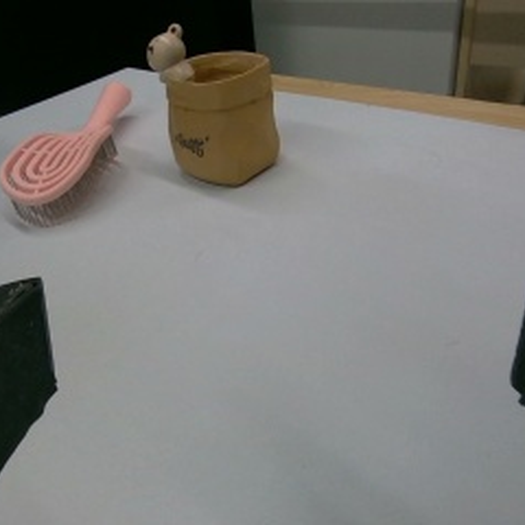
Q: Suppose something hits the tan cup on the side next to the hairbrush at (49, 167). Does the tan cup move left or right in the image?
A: Right
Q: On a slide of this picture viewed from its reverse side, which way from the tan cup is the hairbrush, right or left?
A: Right
